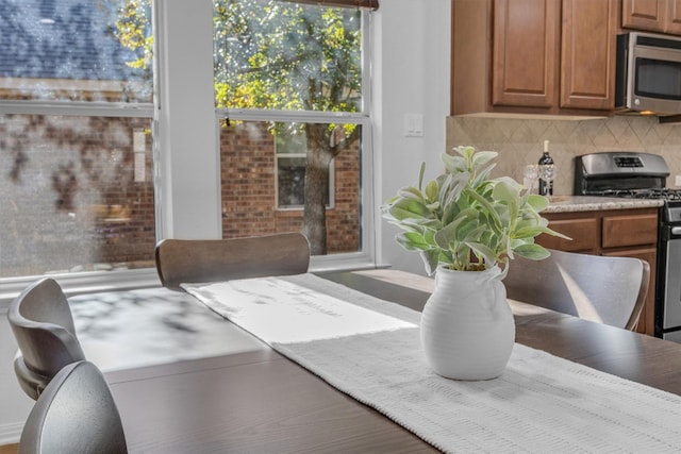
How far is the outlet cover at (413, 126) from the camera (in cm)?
314.5
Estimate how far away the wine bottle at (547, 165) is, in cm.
362.7
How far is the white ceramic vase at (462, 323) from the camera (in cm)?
86.3
